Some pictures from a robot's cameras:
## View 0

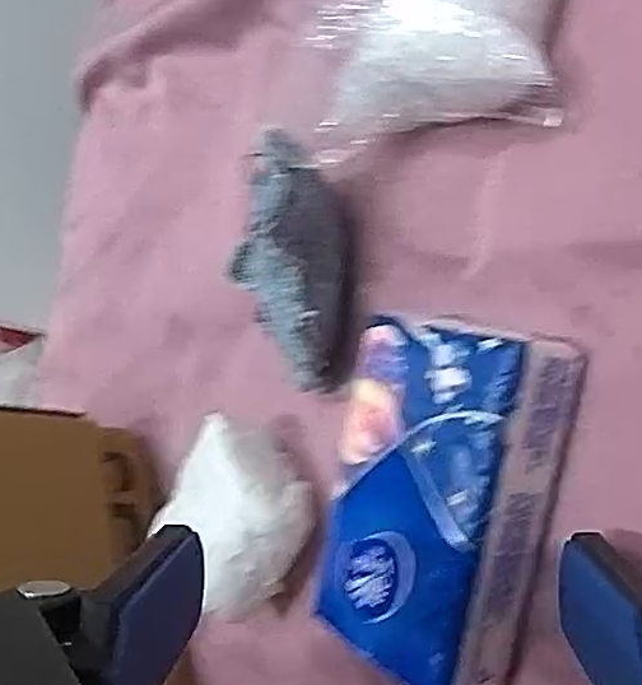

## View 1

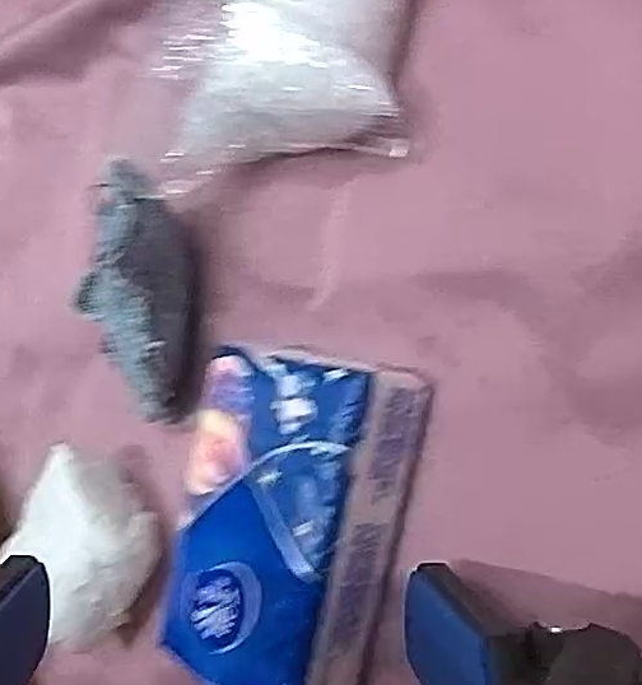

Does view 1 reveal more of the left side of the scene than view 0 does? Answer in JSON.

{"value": "no"}

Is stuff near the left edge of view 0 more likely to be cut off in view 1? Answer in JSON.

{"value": "yes"}

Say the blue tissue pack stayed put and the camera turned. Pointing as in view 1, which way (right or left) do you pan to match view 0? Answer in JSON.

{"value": "left"}

